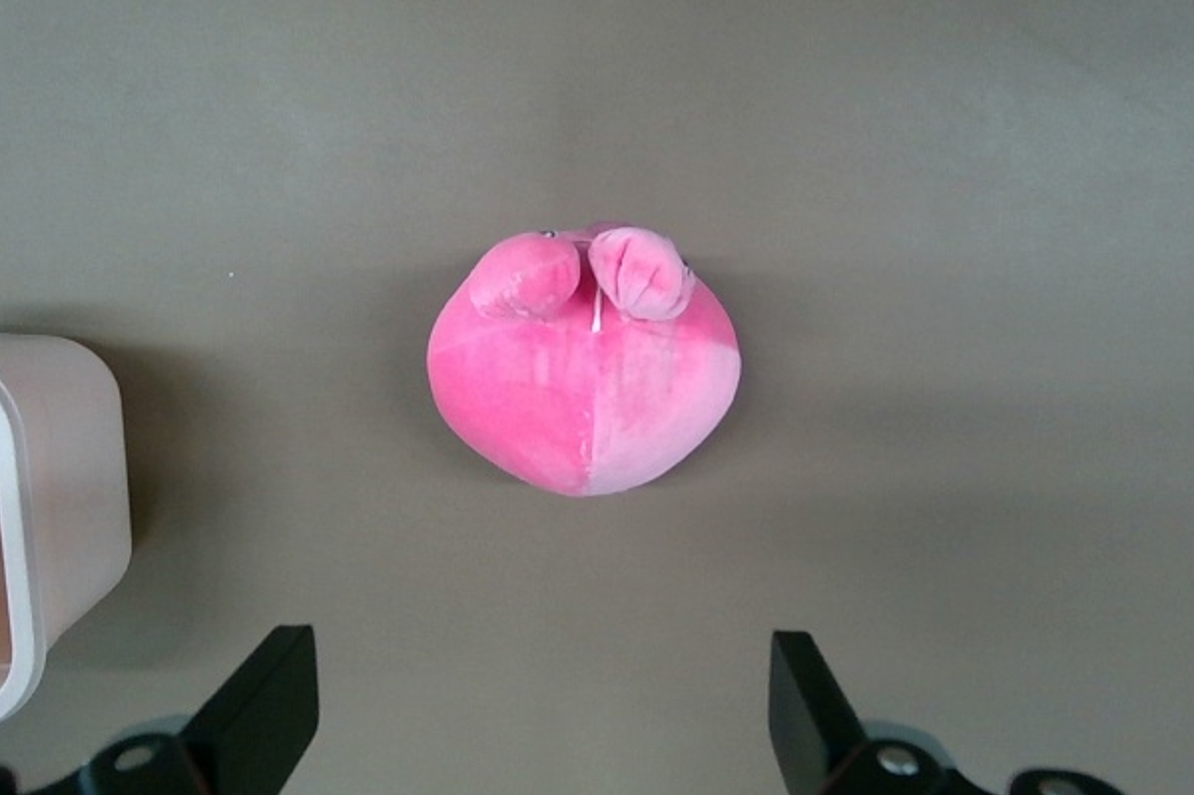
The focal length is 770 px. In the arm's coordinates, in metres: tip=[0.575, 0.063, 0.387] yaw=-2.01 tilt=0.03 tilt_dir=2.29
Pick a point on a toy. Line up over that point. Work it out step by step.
Toy: at (585, 367)
Going straight down, the gripper lands at: (584, 413)
Error right in the picture ≈ 0.001 m
Error up in the picture ≈ 0.025 m
Picture right, in the arm's axes = (cos(yaw), sin(yaw)) = (cos(-2.01), sin(-2.01)) = (-0.425, -0.905)
Picture up, in the arm's axes = (-sin(yaw), cos(yaw)) = (0.905, -0.425)
Move = error right × picture right + error up × picture up = 0.001 × (-0.425, -0.905) + 0.025 × (0.905, -0.425) = (0.022, -0.012) m
New position = tip + move = (0.575, 0.063) + (0.022, -0.012) = (0.597, 0.051) m
Distance to move = √(0.022² + (-0.012)²) = 0.025 m
Lined up already (within 0.02 m)? 0.025 ≥ 0.02, so no
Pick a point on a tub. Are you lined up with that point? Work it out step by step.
Tub: at (40, 489)
Going straight down, the gripper lands at: (584, 413)
Error right in the picture ≈ -0.309 m
Error up in the picture ≈ -0.043 m
Picture right, in the arm's axes = (cos(yaw), sin(yaw)) = (cos(-2.01), sin(-2.01)) = (-0.425, -0.905)
Picture up, in the arm's axes = (-sin(yaw), cos(yaw)) = (0.905, -0.425)
Move = error right × picture right + error up × picture up = -0.309 × (-0.425, -0.905) + (-0.043) × (0.905, -0.425) = (0.092, 0.298) m
New position = tip + move = (0.575, 0.063) + (0.092, 0.298) = (0.667, 0.361) m
Distance to move = √(0.092² + 0.298²) = 0.312 m
Lined up (within 0.02 m)? 0.312 ≥ 0.02, so no
